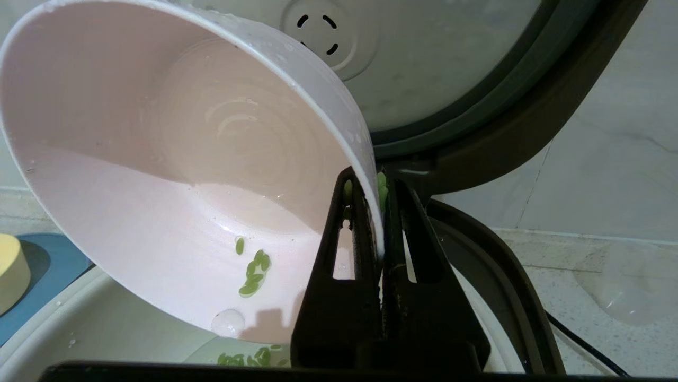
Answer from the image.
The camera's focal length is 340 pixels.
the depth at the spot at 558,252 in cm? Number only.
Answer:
40.1
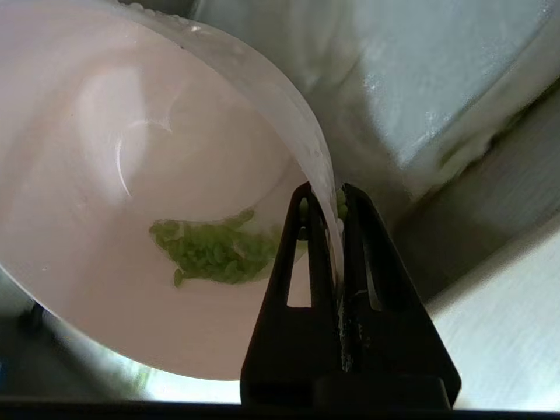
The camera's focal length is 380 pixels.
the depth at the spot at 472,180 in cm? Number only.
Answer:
40.4
